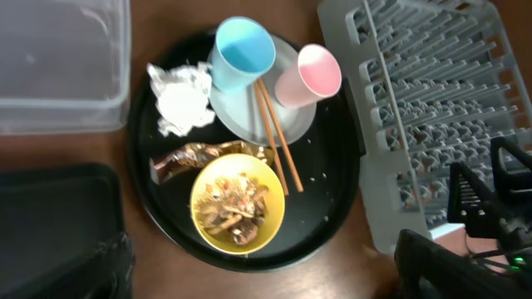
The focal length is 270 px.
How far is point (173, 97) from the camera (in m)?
0.322
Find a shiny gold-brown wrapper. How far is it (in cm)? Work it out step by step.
Pixel: (194, 154)
Opposite edges: (151, 167), (265, 147)
Apparent size = sqrt((265 - 151)^2 + (167 - 147)^2) = 116 px
True size: about 14.8 cm
Distance from the camera = focal length * true size / apparent size = 270 * 14.8 / 116 = 34.4 cm
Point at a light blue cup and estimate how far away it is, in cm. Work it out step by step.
Pixel: (244, 48)
Opposite edges: (212, 54), (274, 54)
Apparent size = 274 - 212 = 62 px
True size: about 8.0 cm
Distance from the camera = focal length * true size / apparent size = 270 * 8.0 / 62 = 34.8 cm
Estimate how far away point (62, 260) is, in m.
0.278
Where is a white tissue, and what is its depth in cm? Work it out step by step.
Pixel: (179, 84)
Opposite edges: (178, 67), (185, 135)
Apparent size = sqrt((185 - 178)^2 + (135 - 67)^2) = 68 px
True size: about 8.8 cm
Distance from the camera = focal length * true size / apparent size = 270 * 8.8 / 68 = 34.9 cm
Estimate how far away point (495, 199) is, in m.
0.310
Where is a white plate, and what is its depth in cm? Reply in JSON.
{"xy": [235, 107], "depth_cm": 40.1}
